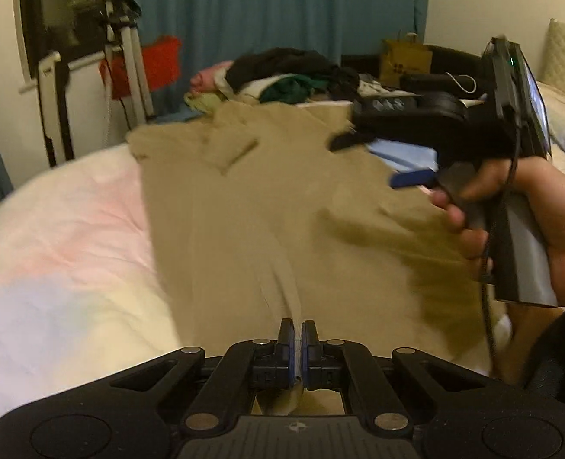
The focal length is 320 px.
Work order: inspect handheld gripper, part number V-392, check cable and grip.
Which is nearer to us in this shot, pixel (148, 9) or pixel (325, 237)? pixel (325, 237)
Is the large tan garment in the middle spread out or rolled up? The tan garment is spread out.
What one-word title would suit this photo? Laundry
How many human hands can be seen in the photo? One human hand can be seen.
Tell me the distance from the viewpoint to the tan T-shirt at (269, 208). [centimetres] approximately 41.5 cm
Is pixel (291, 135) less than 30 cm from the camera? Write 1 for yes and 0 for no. 0
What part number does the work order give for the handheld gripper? Part number V-392
